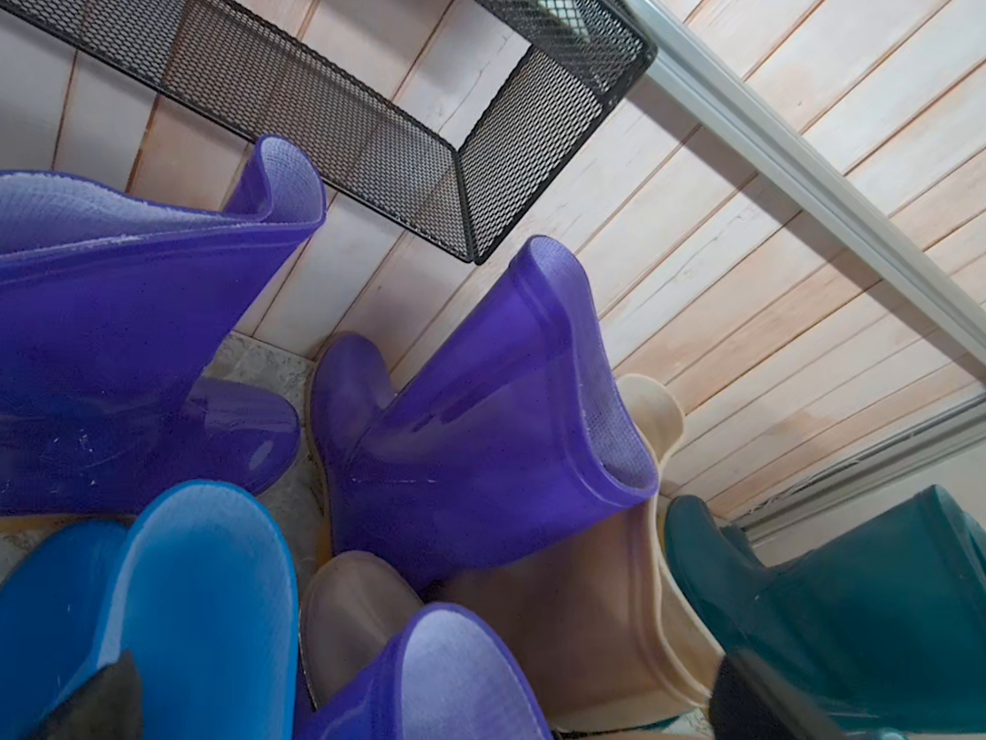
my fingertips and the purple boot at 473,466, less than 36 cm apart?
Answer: Yep
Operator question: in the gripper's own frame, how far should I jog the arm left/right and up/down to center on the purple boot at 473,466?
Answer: 2.6 cm right, 11.4 cm down
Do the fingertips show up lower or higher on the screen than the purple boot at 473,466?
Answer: Lower
